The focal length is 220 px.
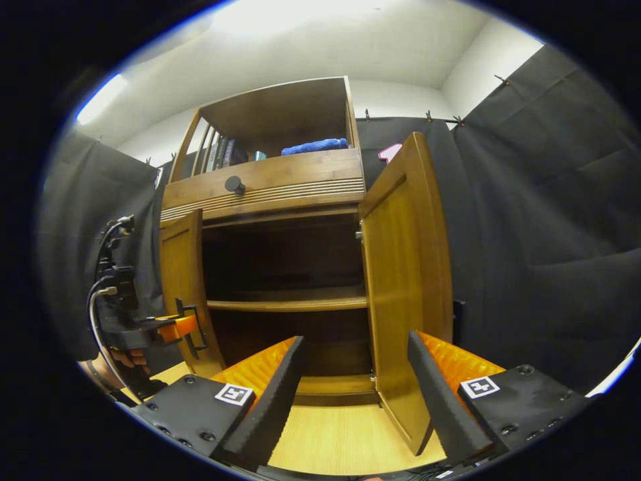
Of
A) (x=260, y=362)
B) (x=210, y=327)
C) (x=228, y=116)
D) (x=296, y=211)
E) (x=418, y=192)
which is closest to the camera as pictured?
(x=260, y=362)

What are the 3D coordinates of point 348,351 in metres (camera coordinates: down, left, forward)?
(0.487, -0.094, 0.718)

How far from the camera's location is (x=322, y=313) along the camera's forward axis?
0.809 meters

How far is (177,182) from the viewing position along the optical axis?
0.513m

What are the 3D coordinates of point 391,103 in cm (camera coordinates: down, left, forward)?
(-135.6, -55.9, 141.9)

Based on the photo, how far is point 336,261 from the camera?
32.42 inches

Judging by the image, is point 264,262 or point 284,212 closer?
point 284,212

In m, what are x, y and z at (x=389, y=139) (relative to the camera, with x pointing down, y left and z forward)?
(-0.622, -0.351, 0.984)

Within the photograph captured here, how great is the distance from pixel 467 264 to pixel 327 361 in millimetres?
782

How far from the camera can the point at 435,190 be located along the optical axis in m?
0.137

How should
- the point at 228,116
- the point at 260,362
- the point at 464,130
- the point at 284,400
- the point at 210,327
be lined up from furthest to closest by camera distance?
the point at 464,130 > the point at 228,116 > the point at 210,327 > the point at 260,362 > the point at 284,400

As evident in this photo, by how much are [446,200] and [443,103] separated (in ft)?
4.886

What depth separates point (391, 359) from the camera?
26.5 centimetres

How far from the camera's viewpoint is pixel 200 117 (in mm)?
622

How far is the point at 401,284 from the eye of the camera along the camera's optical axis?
214mm

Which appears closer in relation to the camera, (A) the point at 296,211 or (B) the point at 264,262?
(A) the point at 296,211

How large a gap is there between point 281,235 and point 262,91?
65.2 centimetres

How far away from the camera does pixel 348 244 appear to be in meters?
0.824

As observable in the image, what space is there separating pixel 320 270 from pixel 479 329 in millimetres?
847

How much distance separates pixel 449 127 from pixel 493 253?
898 millimetres

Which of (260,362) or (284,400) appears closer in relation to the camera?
(284,400)

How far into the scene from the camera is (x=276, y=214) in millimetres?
469

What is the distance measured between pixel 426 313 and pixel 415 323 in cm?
3.4
